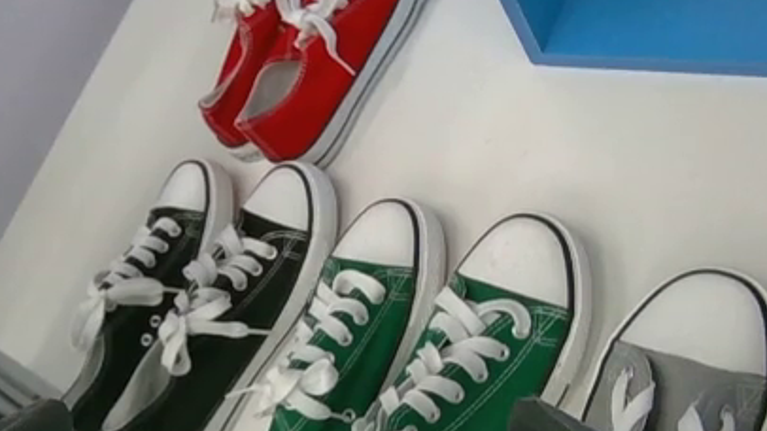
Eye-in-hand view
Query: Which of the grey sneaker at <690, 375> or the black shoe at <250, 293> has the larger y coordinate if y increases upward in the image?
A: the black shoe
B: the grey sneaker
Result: A: the black shoe
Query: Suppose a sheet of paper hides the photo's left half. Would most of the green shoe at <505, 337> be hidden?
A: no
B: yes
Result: A: no
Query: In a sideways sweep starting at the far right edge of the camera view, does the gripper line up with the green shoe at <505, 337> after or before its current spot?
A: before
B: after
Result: A: before
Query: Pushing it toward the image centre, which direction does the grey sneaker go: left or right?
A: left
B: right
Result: A: left
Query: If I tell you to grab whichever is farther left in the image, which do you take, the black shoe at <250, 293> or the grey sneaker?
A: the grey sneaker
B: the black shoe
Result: B: the black shoe
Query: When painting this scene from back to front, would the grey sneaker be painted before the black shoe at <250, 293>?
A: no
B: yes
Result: A: no
